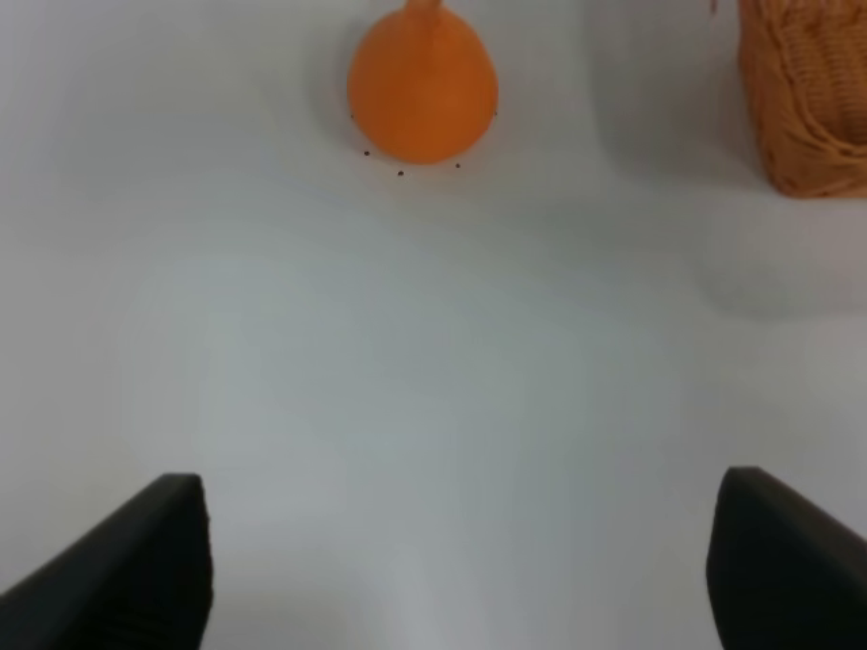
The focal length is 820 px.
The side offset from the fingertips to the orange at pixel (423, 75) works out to 1.0 cm to the left.
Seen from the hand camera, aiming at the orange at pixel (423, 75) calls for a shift up.
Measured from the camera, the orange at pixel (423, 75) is 42.0 cm away.
